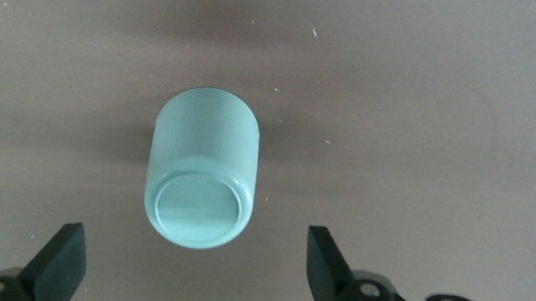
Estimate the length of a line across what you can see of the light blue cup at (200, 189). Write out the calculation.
Physical size ≈ 10.2 cm
Edge pixels: (192, 248), (214, 88)
Apparent size = √((214 − 192)² + (248 − 88)²) = 162 px
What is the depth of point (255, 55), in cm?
24.8
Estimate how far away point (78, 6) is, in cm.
23.7
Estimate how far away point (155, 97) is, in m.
0.258
